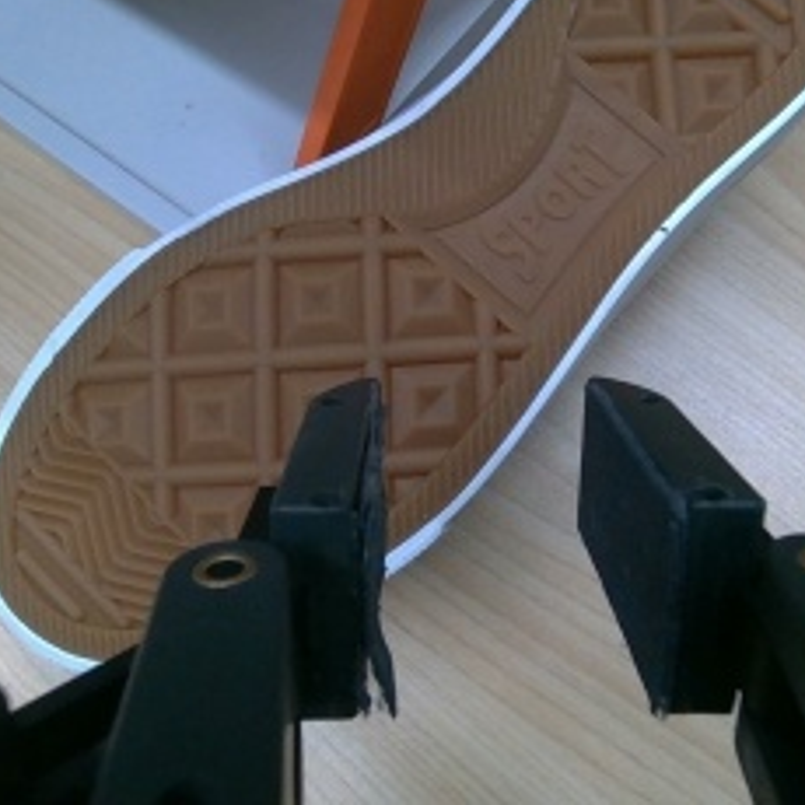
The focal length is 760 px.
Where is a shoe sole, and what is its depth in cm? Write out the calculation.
Position in the image: (425, 267)
Opposite edges: (337, 159), (525, 425)
Size in pixels = √((525 - 337)² + (425 - 159)²) = 326 px
Real size ≈ 7.1 cm
Depth = focal length · real size / size in pixels = 760 · 7.1 / 326 = 16.6 cm
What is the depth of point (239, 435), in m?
0.167
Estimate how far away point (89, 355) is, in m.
0.170
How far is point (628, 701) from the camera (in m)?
0.195
